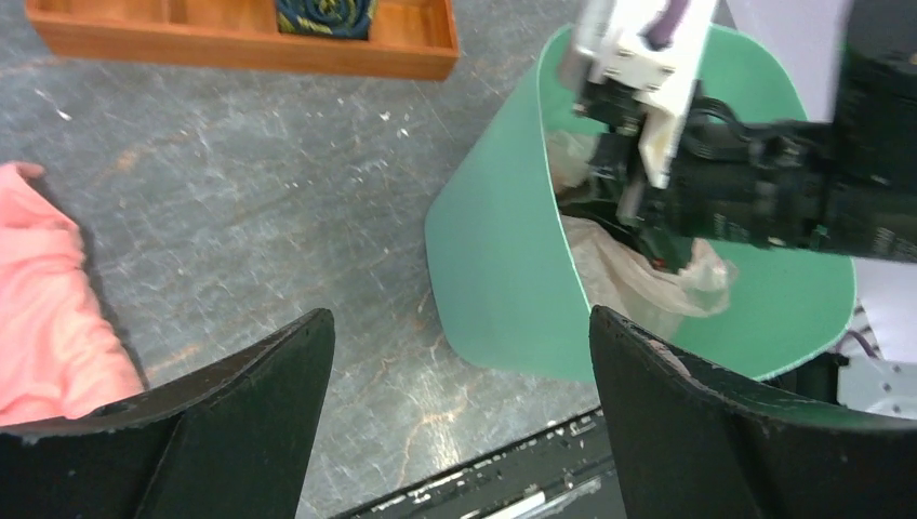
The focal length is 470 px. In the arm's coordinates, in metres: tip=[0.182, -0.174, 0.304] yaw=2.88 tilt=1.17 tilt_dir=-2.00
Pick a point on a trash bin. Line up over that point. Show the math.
Trash bin: at (507, 289)
Going straight down, the gripper lands at: (341, 360)
Error right in the image ≈ 0.075 m
Error up in the image ≈ 0.036 m
Image right, in the arm's axes = (cos(yaw), sin(yaw)) = (cos(2.88), sin(2.88)) = (-0.966, 0.259)
Image up, in the arm's axes = (-sin(yaw), cos(yaw)) = (-0.259, -0.966)
Move = error right × image right + error up × image up = 0.075 × (-0.966, 0.259) + 0.036 × (-0.259, -0.966) = (-0.082, -0.015) m
Goal = tip + move = (0.182, -0.174) + (-0.082, -0.015) = (0.100, -0.189) m
Length of the move = √((-0.082)² + (-0.015)²) = 0.083 m
Lined up to begin with (within 0.02 m)? 0.083 ≥ 0.02, so no
